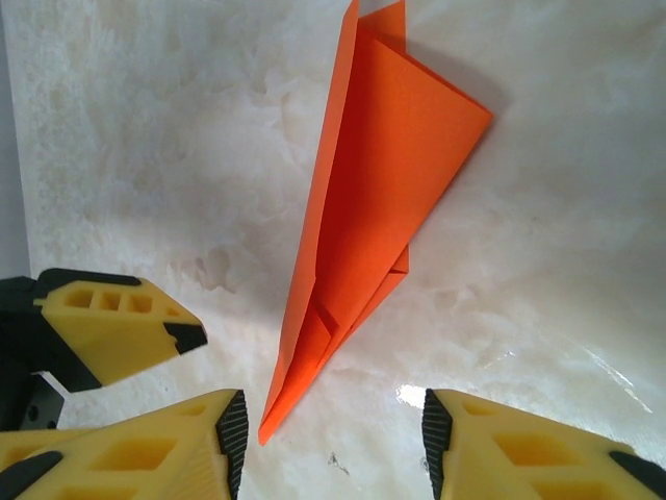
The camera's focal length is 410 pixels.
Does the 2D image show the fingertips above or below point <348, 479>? above
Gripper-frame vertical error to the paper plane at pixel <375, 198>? up by 0.024 meters
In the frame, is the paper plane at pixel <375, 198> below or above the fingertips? above
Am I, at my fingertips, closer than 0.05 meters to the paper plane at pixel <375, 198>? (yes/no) no
